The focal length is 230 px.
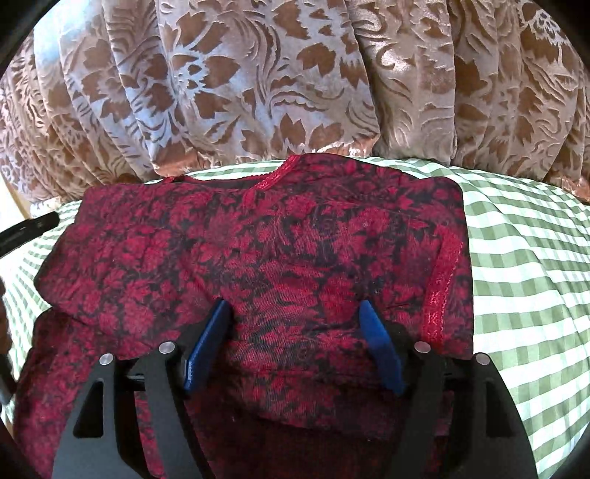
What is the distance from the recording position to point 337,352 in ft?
0.294

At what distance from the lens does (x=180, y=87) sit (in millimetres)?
233

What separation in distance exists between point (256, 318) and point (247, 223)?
0.195 ft

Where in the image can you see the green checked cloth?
[524,280]

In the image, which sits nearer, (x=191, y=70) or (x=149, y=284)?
(x=149, y=284)

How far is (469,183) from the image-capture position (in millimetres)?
194

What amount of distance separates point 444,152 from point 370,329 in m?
0.241

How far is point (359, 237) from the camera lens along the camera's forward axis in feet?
0.380

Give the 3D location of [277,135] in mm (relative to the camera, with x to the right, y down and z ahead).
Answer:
(-27, -161, 303)

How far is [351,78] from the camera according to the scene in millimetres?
205

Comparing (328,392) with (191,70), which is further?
(191,70)

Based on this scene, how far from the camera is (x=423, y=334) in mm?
90

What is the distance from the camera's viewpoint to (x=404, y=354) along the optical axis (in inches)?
2.65

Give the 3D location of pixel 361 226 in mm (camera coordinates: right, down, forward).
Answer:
(35, -11, 118)

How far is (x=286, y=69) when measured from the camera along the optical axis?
23.0 centimetres

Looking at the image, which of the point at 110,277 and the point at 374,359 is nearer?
the point at 374,359

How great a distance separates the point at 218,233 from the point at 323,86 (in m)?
0.229

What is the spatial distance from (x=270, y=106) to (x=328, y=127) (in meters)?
0.086
